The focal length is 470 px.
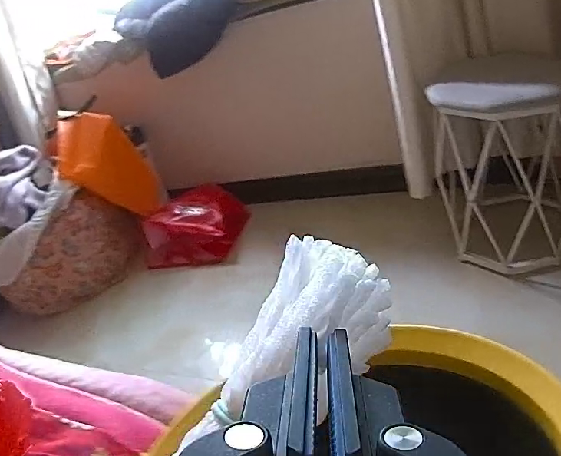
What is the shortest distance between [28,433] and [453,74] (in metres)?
0.99

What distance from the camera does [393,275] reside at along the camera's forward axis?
1150 mm

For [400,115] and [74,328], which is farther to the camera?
[74,328]

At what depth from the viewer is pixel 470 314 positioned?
954 mm

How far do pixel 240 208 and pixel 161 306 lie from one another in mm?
460

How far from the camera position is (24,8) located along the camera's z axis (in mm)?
1594

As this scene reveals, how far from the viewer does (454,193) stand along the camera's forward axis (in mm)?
1164

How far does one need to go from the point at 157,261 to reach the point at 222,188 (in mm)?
366

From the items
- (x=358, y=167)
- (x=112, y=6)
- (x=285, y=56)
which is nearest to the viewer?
(x=285, y=56)

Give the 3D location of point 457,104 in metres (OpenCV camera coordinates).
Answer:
(0.341, -0.243, 0.852)

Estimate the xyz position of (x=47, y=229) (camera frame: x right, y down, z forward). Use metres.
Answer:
(-0.735, 0.004, 1.359)

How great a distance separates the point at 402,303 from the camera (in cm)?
106.0

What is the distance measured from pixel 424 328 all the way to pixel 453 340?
0.072 ft

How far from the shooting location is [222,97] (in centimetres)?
149.6

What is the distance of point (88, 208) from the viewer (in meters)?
1.45

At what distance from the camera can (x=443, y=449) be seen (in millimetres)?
72

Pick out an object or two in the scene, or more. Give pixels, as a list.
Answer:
- white foam net sleeve (325,296)
